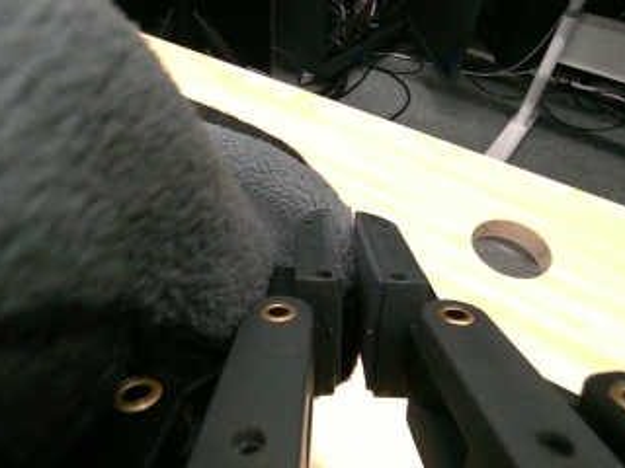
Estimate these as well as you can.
Operator: What's the camera's distance to the spot at (368, 188)?
Robot: 31 cm
Operator: What's the camera's distance to the spot at (604, 324)?
Robot: 24 cm
Operator: What's the camera's distance to the spot at (608, 63)?
Robot: 123 cm
Operator: What's the camera's distance to the spot at (315, 32)?
Robot: 150 cm
Operator: What's the camera's distance to the spot at (502, 51)?
Robot: 167 cm
Operator: What's the camera's distance to the spot at (471, 45)?
Robot: 175 cm
Operator: So how far is the spot at (315, 32) from the spot at (604, 324)?
Robot: 148 cm
